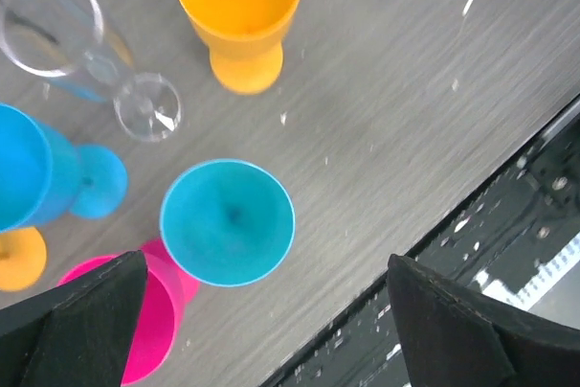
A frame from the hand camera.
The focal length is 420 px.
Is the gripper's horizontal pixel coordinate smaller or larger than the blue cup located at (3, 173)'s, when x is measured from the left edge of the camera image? Larger.
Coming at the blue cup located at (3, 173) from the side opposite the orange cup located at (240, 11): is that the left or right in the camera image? Left.
